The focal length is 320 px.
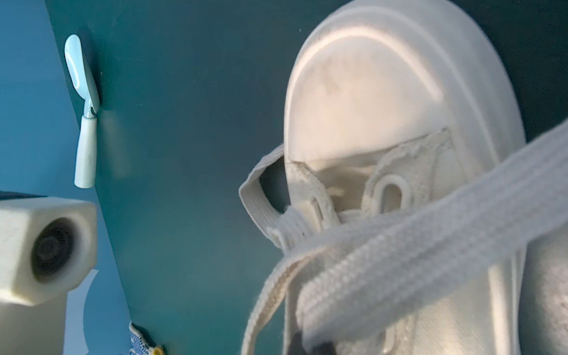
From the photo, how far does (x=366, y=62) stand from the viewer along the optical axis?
0.10 meters

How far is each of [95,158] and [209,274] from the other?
0.911ft

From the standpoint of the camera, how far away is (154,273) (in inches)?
17.47

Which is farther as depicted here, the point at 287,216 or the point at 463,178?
the point at 287,216

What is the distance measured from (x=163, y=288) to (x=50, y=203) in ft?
1.13

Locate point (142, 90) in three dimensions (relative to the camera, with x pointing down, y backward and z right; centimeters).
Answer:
(-8.4, -33.8, -14.3)

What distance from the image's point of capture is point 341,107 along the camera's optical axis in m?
0.11

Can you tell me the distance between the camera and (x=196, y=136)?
0.28 meters

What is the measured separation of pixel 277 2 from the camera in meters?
0.18

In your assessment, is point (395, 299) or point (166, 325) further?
point (166, 325)

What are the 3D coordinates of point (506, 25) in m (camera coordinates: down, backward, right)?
(-0.051, -0.109, 0.080)

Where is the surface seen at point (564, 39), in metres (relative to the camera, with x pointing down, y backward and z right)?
(-0.043, -0.099, 0.093)

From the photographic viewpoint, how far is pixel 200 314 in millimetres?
369

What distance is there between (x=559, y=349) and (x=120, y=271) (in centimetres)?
58.6

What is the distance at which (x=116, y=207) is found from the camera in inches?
19.58

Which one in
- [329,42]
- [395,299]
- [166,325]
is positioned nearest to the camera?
[395,299]

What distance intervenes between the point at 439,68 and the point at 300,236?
0.08 meters

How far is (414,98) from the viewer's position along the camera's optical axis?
93mm

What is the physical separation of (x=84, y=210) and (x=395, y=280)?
115 millimetres

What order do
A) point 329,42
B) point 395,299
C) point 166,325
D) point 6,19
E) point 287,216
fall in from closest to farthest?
point 395,299 → point 329,42 → point 287,216 → point 166,325 → point 6,19

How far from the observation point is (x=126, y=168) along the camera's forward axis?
0.43 metres

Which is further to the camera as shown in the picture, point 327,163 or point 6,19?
point 6,19

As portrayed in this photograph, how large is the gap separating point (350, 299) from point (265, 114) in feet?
0.49
